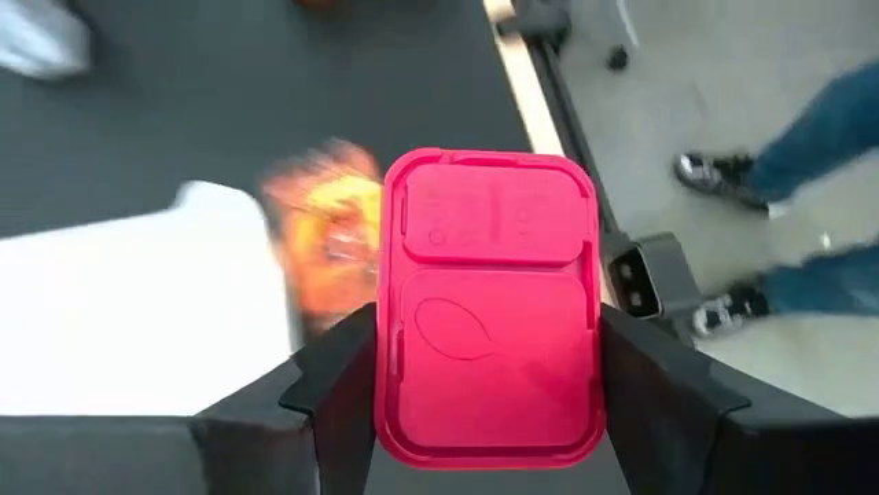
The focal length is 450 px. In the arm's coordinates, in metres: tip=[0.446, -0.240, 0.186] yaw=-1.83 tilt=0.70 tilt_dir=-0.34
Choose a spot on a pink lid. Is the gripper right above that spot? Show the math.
Pink lid: at (392, 371)
Spot straight below the gripper: (484, 329)
Offset right in the image: about -0.021 m
Offset up in the image: about -0.012 m
Image right, in the arm's axes = (cos(yaw), sin(yaw)) = (cos(-1.83), sin(-1.83)) = (-0.256, -0.967)
Image up, in the arm's axes = (-sin(yaw), cos(yaw)) = (0.967, -0.256)
Move = offset right * image right + offset up * image up = -0.021 * (-0.256, -0.967) + (-0.012) * (0.967, -0.256) = (-0.006, 0.023) m
New position = tip + move = (0.446, -0.240) + (-0.006, 0.023) = (0.440, -0.217) m
Distance to move = sqrt((-0.006)^2 + 0.023^2) = 0.024 m
Lined up (within 0.02 m)? 0.024 >= 0.02, so no
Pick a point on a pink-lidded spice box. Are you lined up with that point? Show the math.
Pink-lidded spice box: at (488, 303)
Spot straight below the gripper: (484, 329)
Offset right in the image: about -0.003 m
Offset up in the image: about 0.000 m
Image right, in the arm's axes = (cos(yaw), sin(yaw)) = (cos(-1.83), sin(-1.83)) = (-0.256, -0.967)
Image up, in the arm's axes = (-sin(yaw), cos(yaw)) = (0.967, -0.256)
Move = offset right * image right + offset up * image up = -0.003 * (-0.256, -0.967) + 0.000 * (0.967, -0.256) = (0.001, 0.003) m
New position = tip + move = (0.446, -0.240) + (0.001, 0.003) = (0.447, -0.237) m
Distance to move = sqrt(0.001^2 + 0.003^2) = 0.003 m
Lined up (within 0.02 m)? 0.003 < 0.02, so yes
